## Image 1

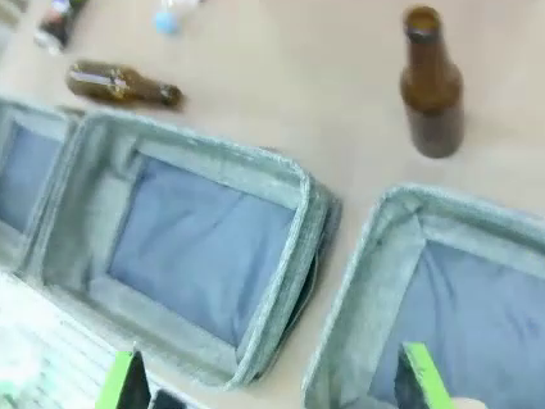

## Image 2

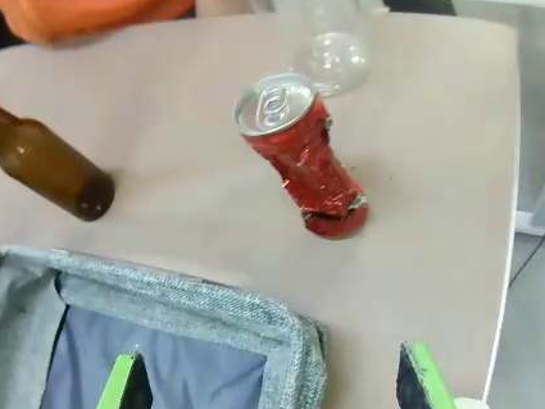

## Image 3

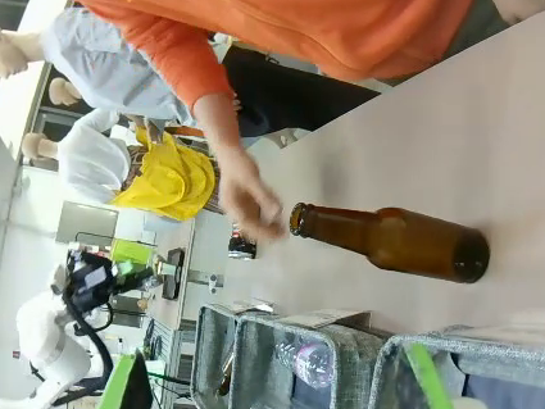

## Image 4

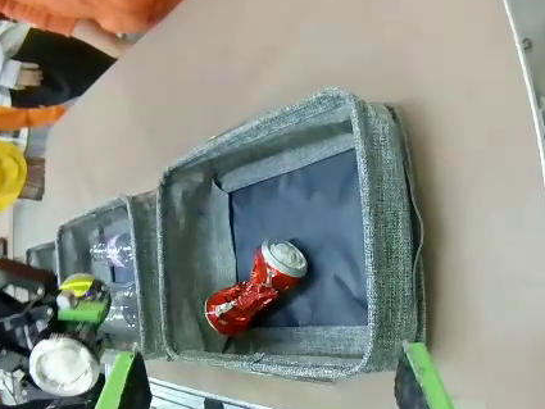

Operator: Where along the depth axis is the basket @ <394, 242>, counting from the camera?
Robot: 33.5 centimetres
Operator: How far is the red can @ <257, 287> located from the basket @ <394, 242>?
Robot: 17.3 centimetres
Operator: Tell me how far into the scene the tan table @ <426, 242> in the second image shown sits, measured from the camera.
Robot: 32.8 centimetres
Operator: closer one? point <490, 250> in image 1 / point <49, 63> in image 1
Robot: Point <490, 250> in image 1
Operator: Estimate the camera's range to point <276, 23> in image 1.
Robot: 56.6 centimetres
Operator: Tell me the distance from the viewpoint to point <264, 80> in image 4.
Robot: 54.1 centimetres
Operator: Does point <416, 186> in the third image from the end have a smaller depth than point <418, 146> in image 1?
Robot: Yes
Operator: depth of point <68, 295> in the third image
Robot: 89.6 centimetres
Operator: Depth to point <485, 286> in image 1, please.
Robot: 39.5 centimetres
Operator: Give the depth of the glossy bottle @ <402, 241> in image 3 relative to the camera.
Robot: 36.7 centimetres
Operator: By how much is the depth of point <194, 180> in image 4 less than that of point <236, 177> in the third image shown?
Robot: 10.9 centimetres
